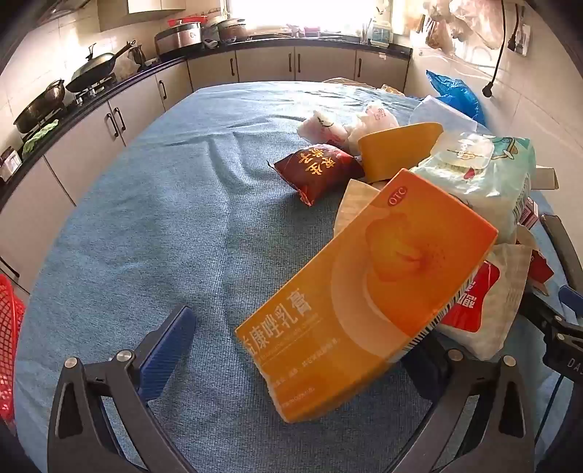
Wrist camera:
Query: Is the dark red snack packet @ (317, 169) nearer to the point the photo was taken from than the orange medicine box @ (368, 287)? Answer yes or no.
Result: No.
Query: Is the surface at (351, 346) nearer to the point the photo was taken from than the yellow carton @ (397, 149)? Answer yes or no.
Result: Yes.
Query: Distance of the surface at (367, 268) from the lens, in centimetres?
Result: The surface at (367, 268) is at a depth of 7.0 cm.
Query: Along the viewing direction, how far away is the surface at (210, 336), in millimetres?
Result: The surface at (210, 336) lies at roughly 104 mm from the camera.
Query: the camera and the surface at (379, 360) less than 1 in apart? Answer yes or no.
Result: No.
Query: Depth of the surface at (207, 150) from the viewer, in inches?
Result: From where the picture was taken, the surface at (207, 150) is about 8.3 in away.
